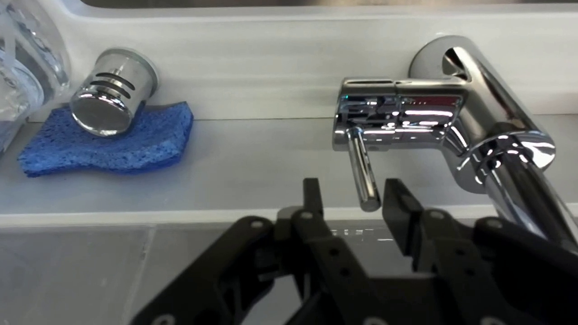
Camera distance of the spot at pixel <339, 183>? Round it. Reply in plain English.
Answer: 25 cm.
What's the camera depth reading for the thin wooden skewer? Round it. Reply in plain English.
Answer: No thin wooden skewer in view, so I can't say.
How far away from the viewer does the lever sit? Round it. Reply in plain English.
Answer: About 18 cm from the camera.
